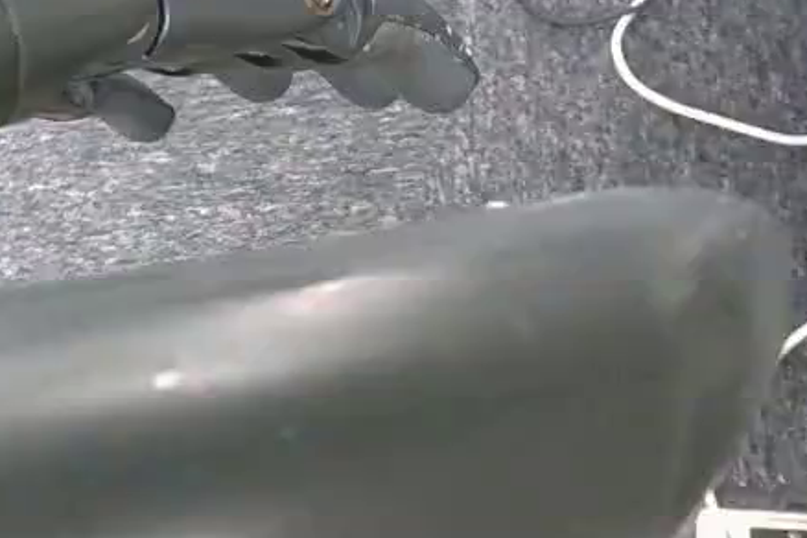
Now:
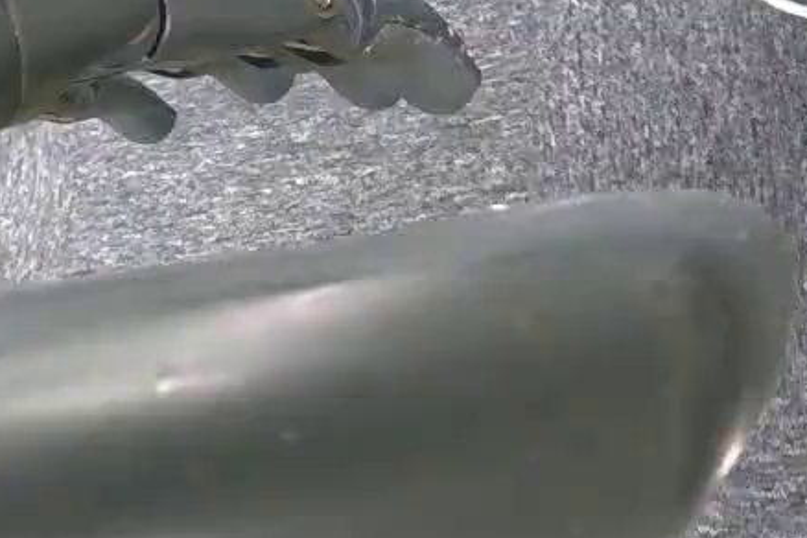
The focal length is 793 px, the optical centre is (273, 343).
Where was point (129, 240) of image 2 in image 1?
[31, 253]
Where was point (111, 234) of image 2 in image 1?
[12, 246]
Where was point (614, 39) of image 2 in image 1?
[503, 107]
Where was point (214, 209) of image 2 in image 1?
[118, 230]
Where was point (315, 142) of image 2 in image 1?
[222, 175]
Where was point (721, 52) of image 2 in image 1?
[594, 131]
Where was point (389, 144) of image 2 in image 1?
[291, 184]
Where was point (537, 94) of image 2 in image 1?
[430, 151]
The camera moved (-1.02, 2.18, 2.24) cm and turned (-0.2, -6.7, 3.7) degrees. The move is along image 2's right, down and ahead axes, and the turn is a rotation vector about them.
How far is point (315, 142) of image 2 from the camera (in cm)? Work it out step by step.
Match in image 1: (222, 175)
Lens distortion: small
With the camera's turn undone = (222, 175) rotated by (0.2, 6.7, -3.7) degrees = (304, 173)
Shift in y = 173 - 142 = 31 px
Pixels from centre = 173 - 343 = -170 px
Depth = (focal length × move down - pixels from centre × move ahead) / shift = (793 × 2.18 - (-170) × 2.24) / 31 = (1728.74 - (-380.8)) / 31 = 2109.54 / 31 = 68.0 cm
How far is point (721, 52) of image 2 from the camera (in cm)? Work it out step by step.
Match in image 1: (594, 131)
Lens distortion: small
With the camera's turn undone = (594, 131) rotated by (0.2, 6.7, -3.7) degrees = (692, 92)
Shift in y = 92 - 52 = 40 px
Pixels from centre = 92 - 343 = -251 px
Depth = (focal length × move down - pixels from centre × move ahead) / shift = (793 × 2.18 - (-251) × 2.24) / 40 = (1728.74 - (-562.24)) / 40 = 2290.98 / 40 = 57.3 cm
